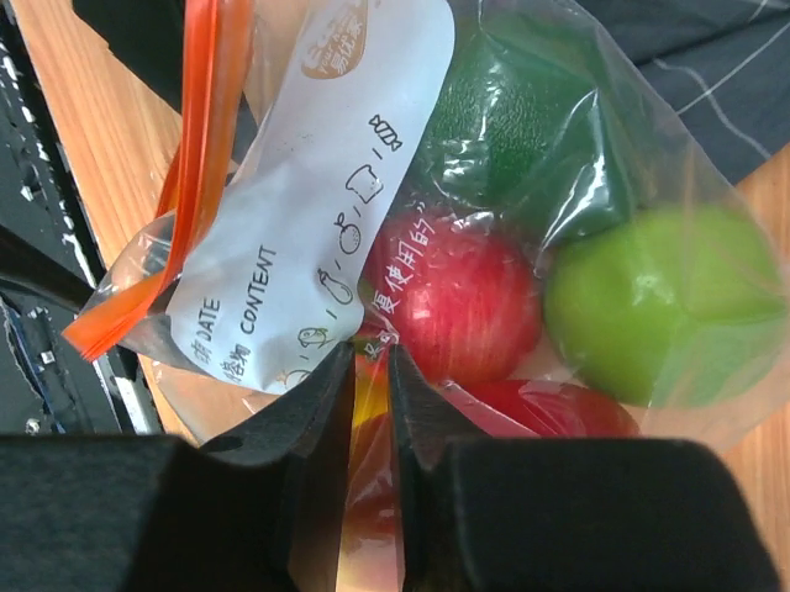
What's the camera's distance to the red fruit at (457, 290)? roughly 15.2 cm
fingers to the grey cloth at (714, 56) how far roughly 17.5 cm
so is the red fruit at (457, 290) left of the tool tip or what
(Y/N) N
